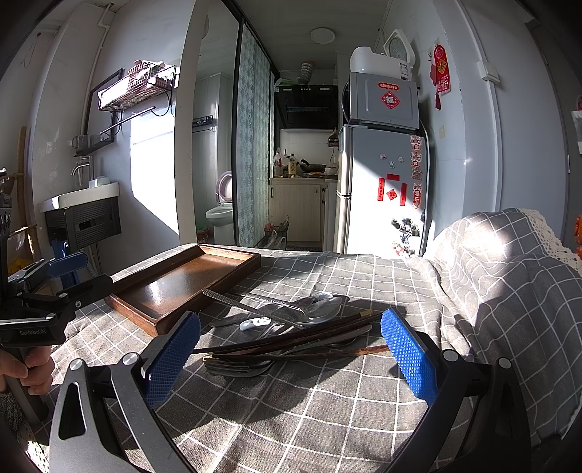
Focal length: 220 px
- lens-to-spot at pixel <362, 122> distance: 0.819 m
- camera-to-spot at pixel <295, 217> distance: 2.328 m
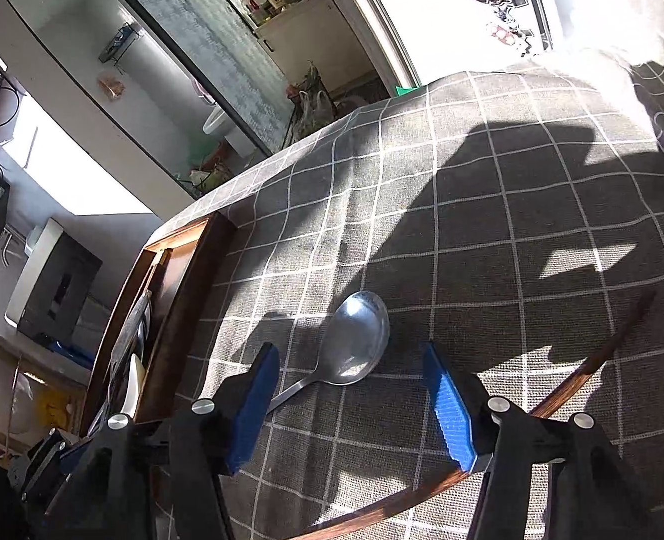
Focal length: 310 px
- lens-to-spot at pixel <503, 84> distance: 0.183 m
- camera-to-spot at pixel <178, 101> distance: 2.094 m
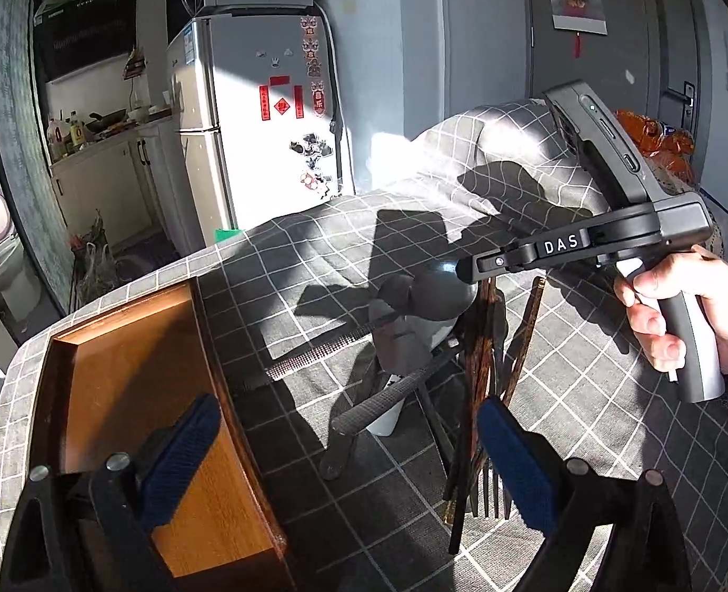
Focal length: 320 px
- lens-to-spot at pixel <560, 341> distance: 0.238 m
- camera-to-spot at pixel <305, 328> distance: 0.260 m
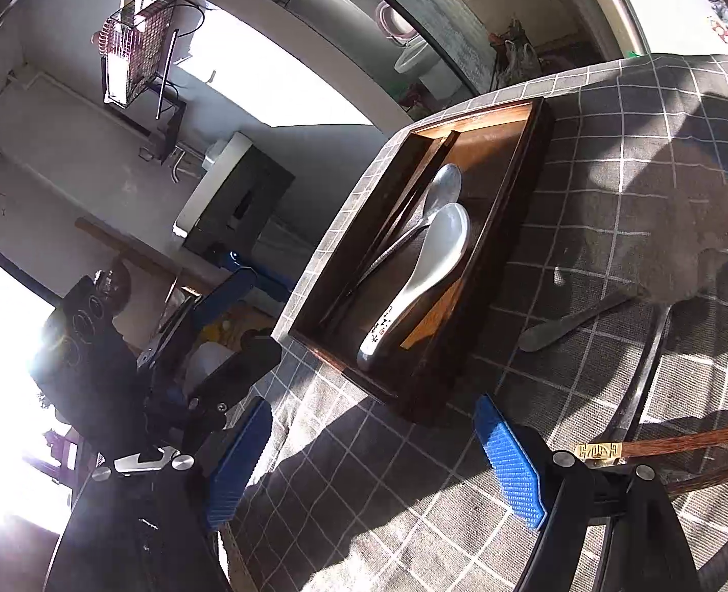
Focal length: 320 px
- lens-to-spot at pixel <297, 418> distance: 0.274 m
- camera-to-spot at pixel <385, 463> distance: 0.182 m
